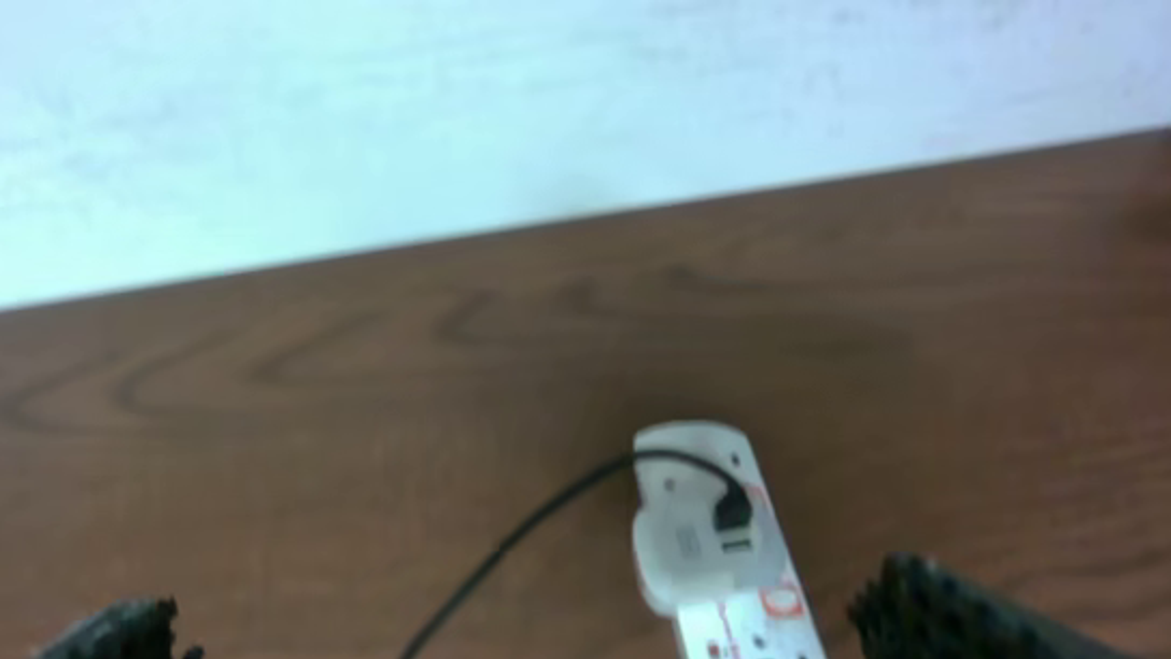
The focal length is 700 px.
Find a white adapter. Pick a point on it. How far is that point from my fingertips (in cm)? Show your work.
Where the fingertips would meet: at (491, 640), depth ~ 9.5 cm
White adapter: at (717, 573), depth ~ 32.5 cm
Forward = object depth - fingertip depth = 32.5 - 9.5 = 23.0 cm
Right of the fingertips ~ 10.5 cm
Down from the fingertips ~ 5.4 cm
Total distance = sqrt(forward**2 + right**2 + down**2) = sqrt(23.0**2 + 10.5**2 + 5.4**2) = 25.9 cm
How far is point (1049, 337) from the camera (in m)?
0.44
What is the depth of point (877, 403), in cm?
42.9
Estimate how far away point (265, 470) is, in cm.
45.5
